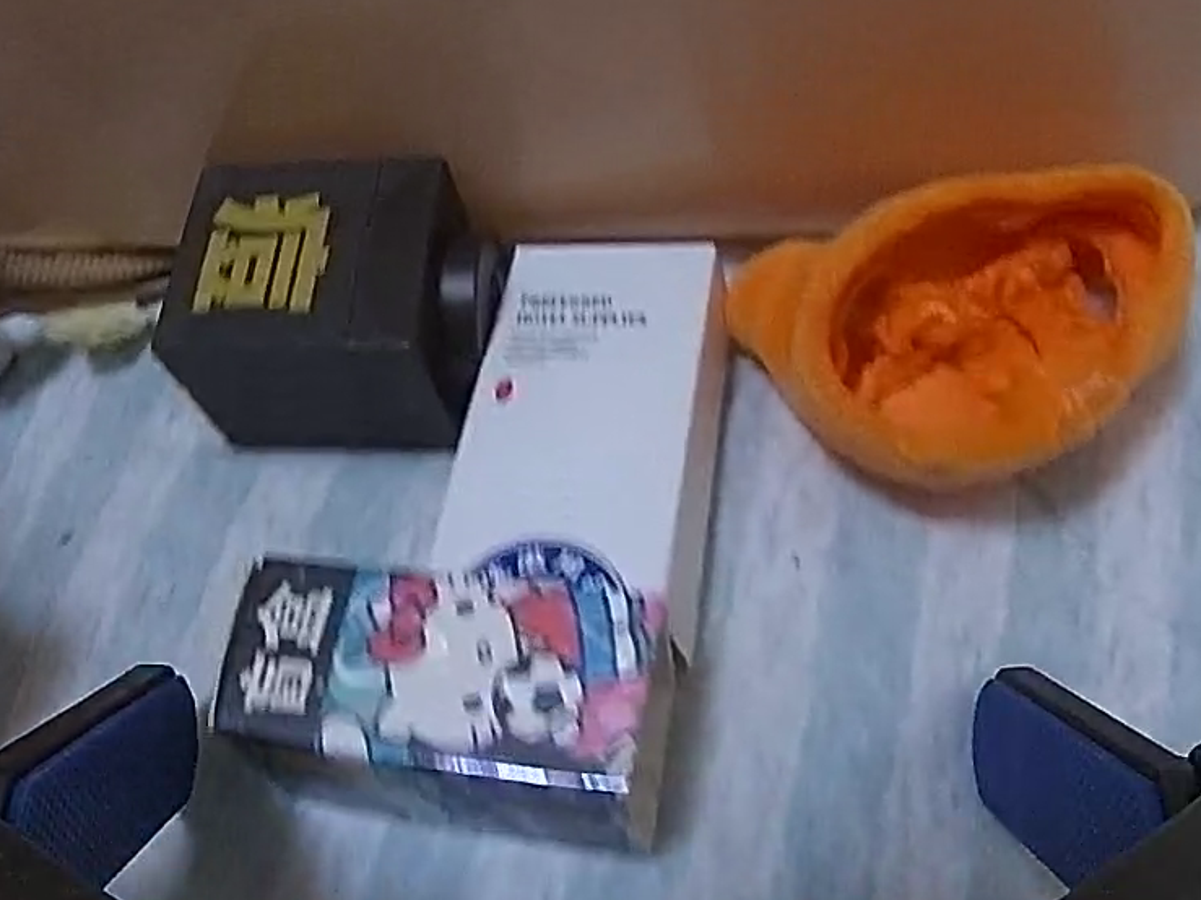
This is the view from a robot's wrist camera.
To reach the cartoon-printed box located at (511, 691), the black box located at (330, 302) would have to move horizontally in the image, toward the right.
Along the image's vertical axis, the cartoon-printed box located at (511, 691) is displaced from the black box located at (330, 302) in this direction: down.
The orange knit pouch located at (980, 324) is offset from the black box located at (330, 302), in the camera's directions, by 8.7 cm to the right, 0.3 cm down and 0.3 cm back.
